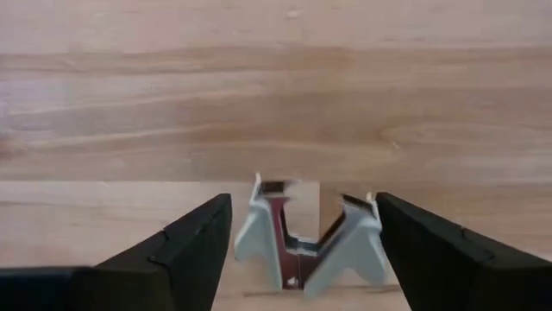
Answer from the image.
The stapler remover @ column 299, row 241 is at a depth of 12.1 cm.
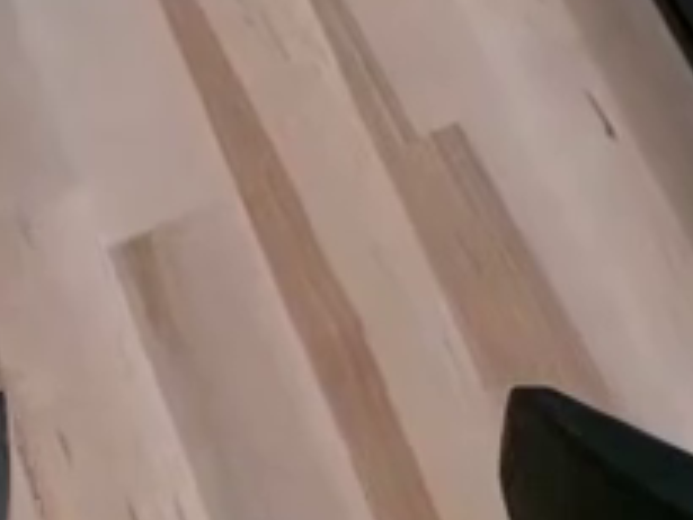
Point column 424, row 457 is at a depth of 32.0 cm.
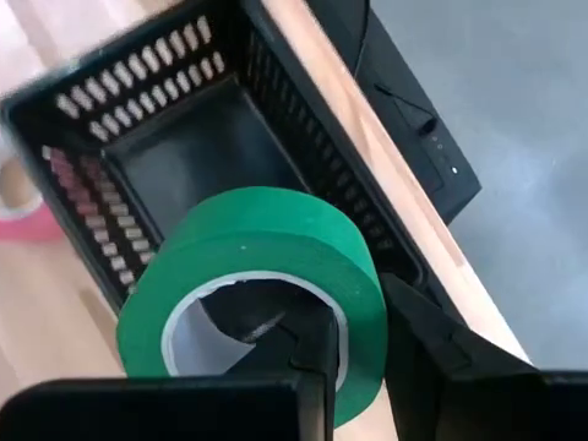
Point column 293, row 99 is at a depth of 17.8 cm.
